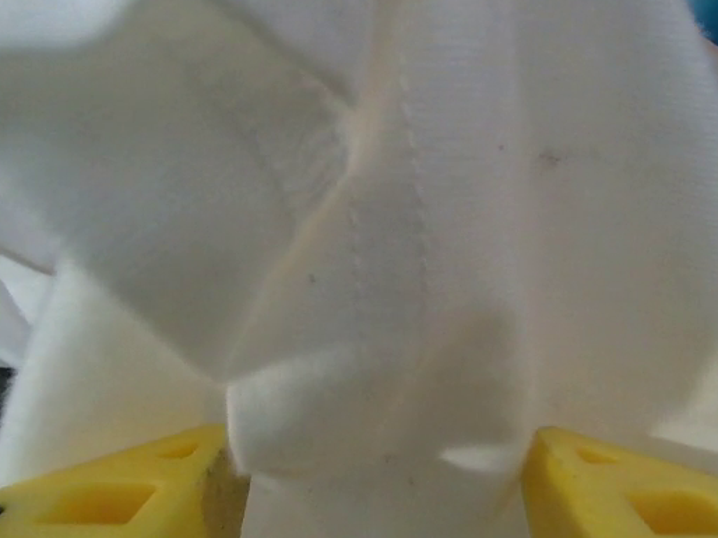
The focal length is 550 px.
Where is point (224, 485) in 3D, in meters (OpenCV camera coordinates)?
(-0.020, 0.033, 0.085)

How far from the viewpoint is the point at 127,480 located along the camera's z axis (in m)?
0.074

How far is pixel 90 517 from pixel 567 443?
0.068 metres

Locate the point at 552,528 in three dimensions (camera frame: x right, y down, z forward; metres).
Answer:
(0.029, 0.038, 0.080)

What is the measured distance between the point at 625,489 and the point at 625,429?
0.85 inches

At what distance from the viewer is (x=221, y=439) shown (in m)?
0.085

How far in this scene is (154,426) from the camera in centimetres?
8.9

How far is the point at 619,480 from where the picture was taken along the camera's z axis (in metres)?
0.072

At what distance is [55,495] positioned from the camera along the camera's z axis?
2.75 inches

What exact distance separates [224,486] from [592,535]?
52 mm

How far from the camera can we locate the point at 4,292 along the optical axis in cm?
26.2

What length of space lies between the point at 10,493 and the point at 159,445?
19 millimetres

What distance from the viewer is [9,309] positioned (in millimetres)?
259

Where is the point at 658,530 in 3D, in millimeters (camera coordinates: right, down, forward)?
(39, 34, 71)

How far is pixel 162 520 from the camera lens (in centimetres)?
6.5

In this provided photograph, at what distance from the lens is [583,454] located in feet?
0.261
